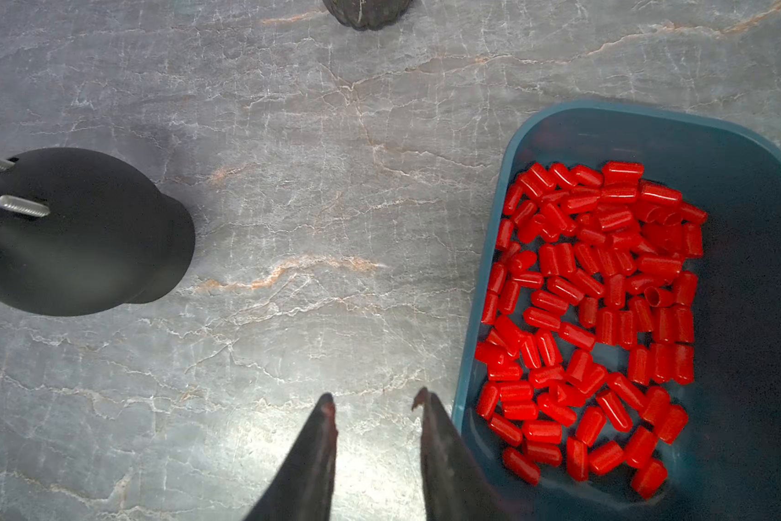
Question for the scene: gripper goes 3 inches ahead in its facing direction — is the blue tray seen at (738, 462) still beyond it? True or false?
False

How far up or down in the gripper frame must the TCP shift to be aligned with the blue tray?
Down 3.7 inches

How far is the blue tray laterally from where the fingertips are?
Right 8.0 inches

